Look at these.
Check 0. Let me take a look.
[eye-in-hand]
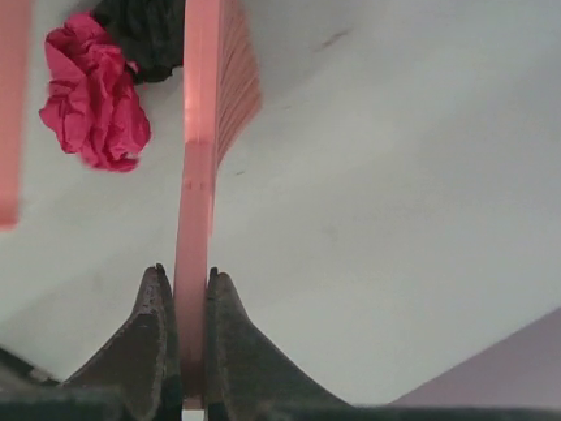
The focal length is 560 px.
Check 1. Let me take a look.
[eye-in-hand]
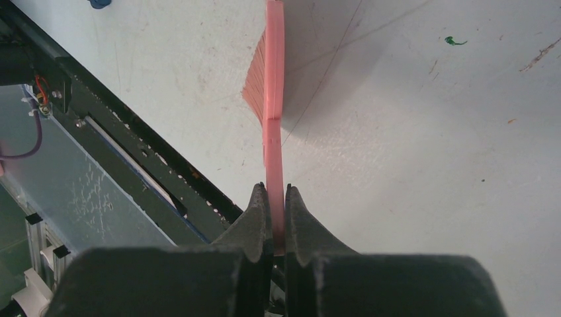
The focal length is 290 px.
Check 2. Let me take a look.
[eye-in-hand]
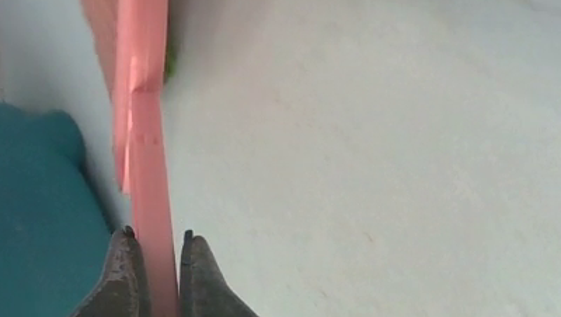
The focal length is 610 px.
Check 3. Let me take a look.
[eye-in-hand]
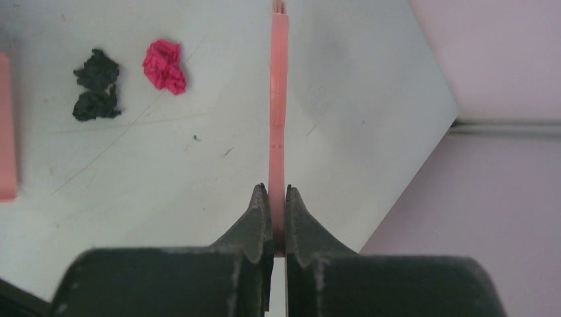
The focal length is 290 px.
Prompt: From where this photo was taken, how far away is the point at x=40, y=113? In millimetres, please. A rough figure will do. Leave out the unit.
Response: 300

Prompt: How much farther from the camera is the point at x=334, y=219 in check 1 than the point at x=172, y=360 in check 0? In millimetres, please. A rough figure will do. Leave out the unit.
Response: 189

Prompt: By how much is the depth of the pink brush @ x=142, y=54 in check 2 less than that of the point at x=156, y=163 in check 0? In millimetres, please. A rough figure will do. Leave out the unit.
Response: 127

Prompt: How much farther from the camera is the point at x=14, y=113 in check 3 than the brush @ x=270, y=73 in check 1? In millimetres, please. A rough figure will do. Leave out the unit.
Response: 131

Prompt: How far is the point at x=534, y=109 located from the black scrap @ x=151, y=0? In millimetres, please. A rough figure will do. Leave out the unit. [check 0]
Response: 237

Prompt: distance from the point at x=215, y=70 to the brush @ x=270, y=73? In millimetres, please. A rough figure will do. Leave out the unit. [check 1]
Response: 147

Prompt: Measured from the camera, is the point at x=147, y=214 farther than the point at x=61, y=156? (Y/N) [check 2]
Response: N

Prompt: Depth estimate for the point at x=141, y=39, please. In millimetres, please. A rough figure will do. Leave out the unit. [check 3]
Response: 334

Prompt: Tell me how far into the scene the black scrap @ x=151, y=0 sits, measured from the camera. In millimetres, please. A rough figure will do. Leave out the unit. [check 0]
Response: 222

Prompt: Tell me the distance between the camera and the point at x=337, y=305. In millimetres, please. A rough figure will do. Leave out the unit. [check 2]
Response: 218

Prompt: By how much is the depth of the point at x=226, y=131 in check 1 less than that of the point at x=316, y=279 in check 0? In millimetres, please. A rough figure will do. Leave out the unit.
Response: 74

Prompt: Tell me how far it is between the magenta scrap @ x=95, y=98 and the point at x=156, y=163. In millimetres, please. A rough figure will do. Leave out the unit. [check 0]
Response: 65

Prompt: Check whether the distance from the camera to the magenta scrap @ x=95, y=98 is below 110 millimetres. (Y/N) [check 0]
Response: N

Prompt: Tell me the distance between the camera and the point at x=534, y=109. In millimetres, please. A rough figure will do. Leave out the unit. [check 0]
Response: 350

